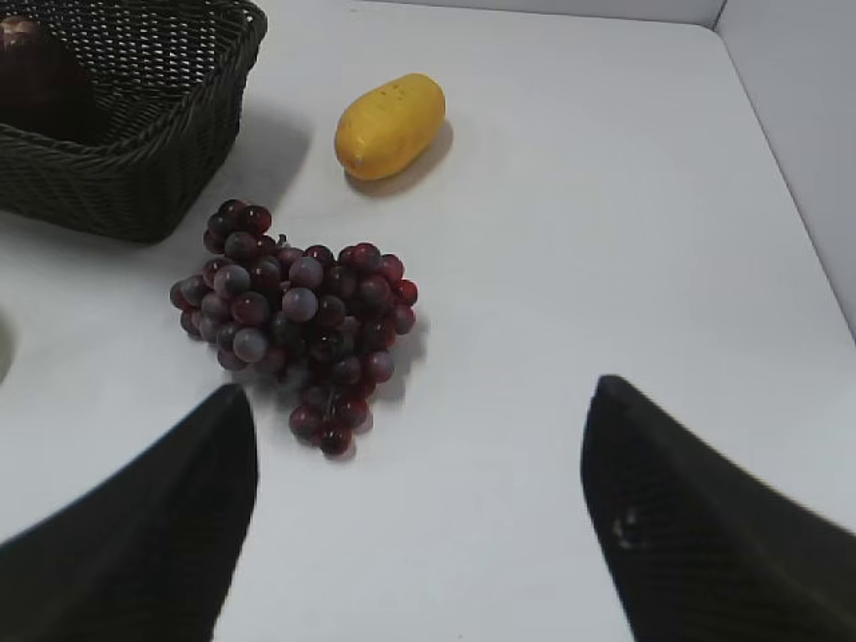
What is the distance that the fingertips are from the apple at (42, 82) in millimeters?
Roughly 443 mm.
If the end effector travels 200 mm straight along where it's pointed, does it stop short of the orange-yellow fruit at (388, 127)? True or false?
True.
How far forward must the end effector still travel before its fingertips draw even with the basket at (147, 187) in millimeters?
Roughly 306 mm.
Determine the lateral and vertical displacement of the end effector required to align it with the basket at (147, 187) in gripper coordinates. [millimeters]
166 mm left; 35 mm down.
